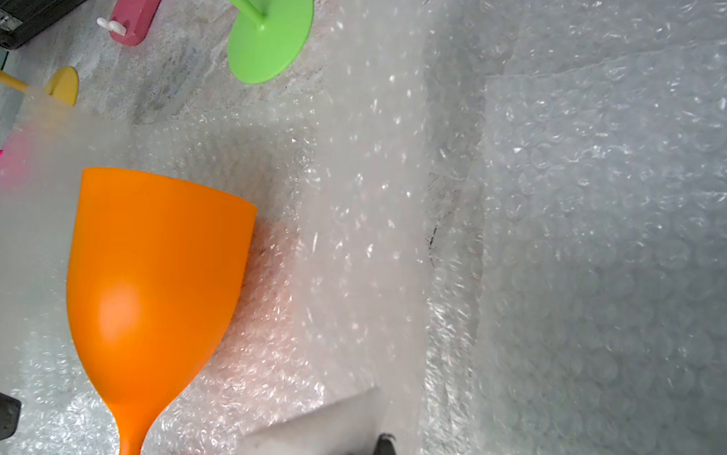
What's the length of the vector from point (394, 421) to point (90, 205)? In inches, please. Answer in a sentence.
I'd say 6.5in.
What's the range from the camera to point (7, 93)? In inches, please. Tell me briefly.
Approximately 17.8in.
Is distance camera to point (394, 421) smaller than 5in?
no
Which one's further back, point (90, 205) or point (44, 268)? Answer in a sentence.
The more distant is point (44, 268).
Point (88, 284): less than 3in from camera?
no
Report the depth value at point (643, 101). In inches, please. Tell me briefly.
Approximately 6.0in.
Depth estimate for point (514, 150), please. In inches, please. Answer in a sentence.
It's about 6.7in away.
